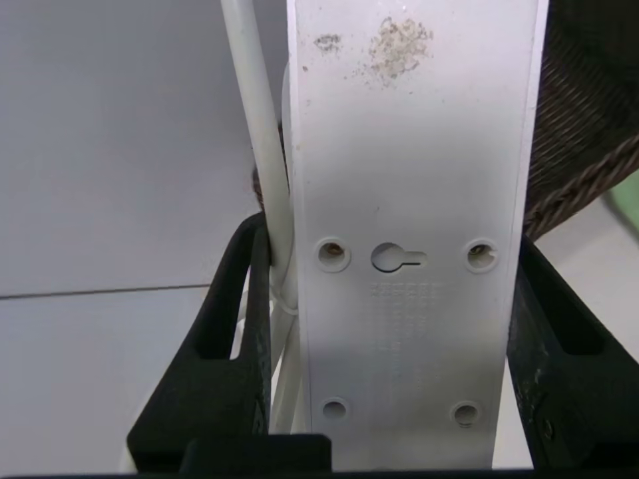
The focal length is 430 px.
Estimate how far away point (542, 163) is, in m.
0.33
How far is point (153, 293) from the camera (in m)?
0.51
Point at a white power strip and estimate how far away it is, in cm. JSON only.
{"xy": [416, 70], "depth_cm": 8.6}
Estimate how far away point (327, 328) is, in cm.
10.4
